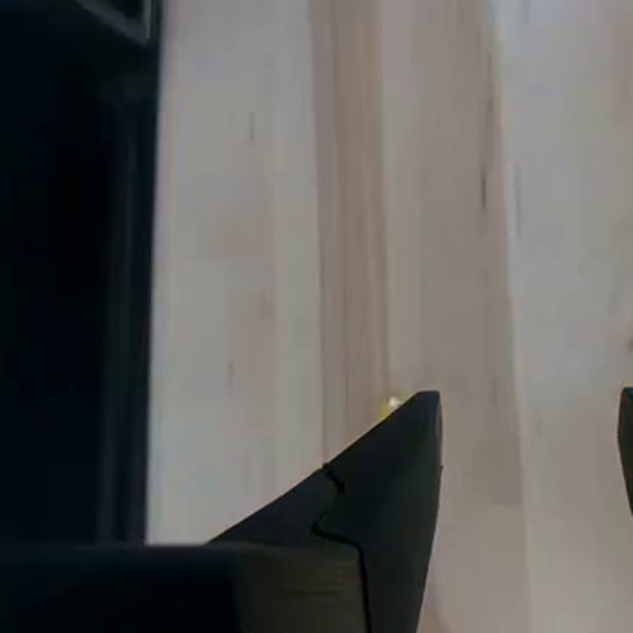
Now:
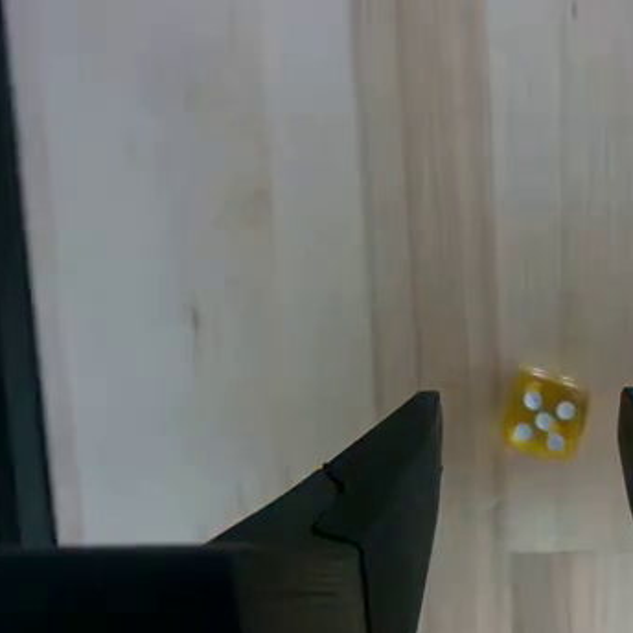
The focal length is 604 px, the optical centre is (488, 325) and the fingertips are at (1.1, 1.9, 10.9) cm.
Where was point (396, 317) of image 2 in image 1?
[334, 372]
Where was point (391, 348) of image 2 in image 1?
[333, 387]
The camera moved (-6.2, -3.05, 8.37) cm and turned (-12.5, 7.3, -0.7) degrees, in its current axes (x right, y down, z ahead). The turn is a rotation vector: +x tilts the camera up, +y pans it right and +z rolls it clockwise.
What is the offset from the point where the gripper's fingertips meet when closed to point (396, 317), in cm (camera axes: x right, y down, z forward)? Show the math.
Match in image 1: (334, 372)
Lens distortion: small
Without the rotation = (334, 372) rotated by (12.5, -7.3, 0.7) degrees = (247, 236)
Parallax in x = 247 - 396 = -149 px
Pixels from centre = 247 - 488 = -241 px
Depth = (focal length * move right - pixels from centre * move ahead) / parallax = (604 * (-6.2) - (-241) * 8.37) / (-149) = (-3744.8 - (-2017.17)) / (-149) = -1727.63 / (-149) = 11.6 cm
Right of the camera = (x - centre x) * depth / focal length = (396 - 488) * 11.6 / 604 = -1.8 cm
Down from the camera = (y - centre y) * depth / focal length = (317 - 325) * 11.6 / 604 = -0.2 cm
Offset = (right, down, depth) - fingertips = (-1.8, -0.2, 11.6) - (1.1, 1.9, 10.9) = (-2.9, -2.1, 0.7) cm
Would closing now pinch that exact spot? maybe
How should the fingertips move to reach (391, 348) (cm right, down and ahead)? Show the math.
Match in image 1: (333, 387)
Lens distortion: small
Without the rotation = (333, 387) rotated by (12.5, -7.3, 0.7) degrees = (247, 252)
Parallax in x = 247 - 391 = -144 px
Pixels from centre = 247 - 488 = -241 px
Depth = (focal length * move right - pixels from centre * move ahead) / parallax = (604 * (-6.2) - (-241) * 8.37) / (-144) = (-3744.8 - (-2017.17)) / (-144) = -1727.63 / (-144) = 12.0 cm
Right of the camera = (x - centre x) * depth / focal length = (391 - 488) * 12.0 / 604 = -1.9 cm
Down from the camera = (y - centre y) * depth / focal length = (348 - 325) * 12.0 / 604 = 0.5 cm
Offset = (right, down, depth) - fingertips = (-1.9, 0.5, 12.0) - (1.1, 1.9, 10.9) = (-3.0, -1.4, 1.1) cm
Would closing now pinch that exact spot? maybe
